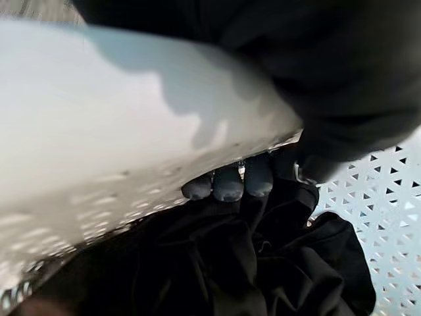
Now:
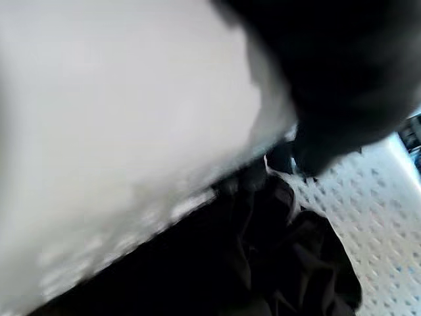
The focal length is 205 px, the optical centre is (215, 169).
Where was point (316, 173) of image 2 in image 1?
on the gripper
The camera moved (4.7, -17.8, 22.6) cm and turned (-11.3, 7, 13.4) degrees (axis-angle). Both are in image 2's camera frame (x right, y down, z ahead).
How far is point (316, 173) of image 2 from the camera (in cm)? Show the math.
Match in image 1: it moves with the camera, so can't triangulate
Estimated depth ≈ 9.1 cm
